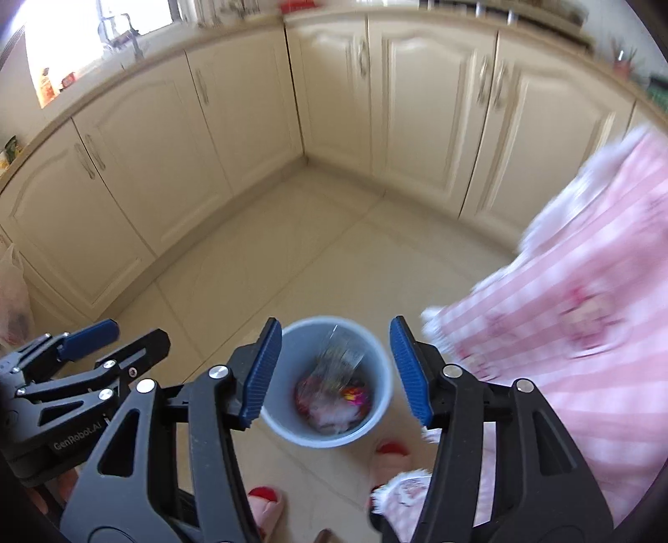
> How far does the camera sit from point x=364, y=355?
0.471 metres
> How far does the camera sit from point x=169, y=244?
0.902 metres
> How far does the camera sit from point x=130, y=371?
0.084 metres
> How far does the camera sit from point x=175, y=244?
0.927 metres
